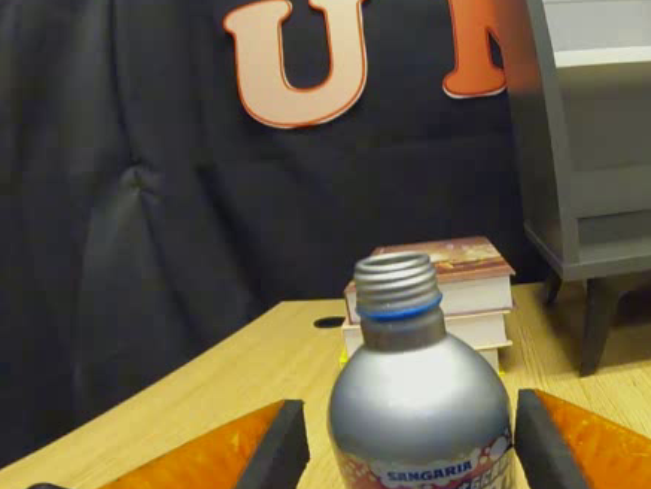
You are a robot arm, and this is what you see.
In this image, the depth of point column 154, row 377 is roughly 0.932m.
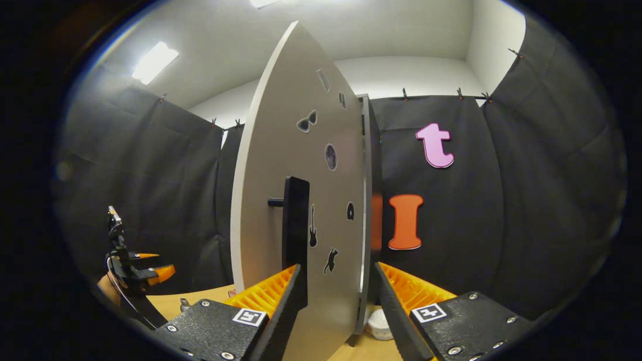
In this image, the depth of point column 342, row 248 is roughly 0.298m.
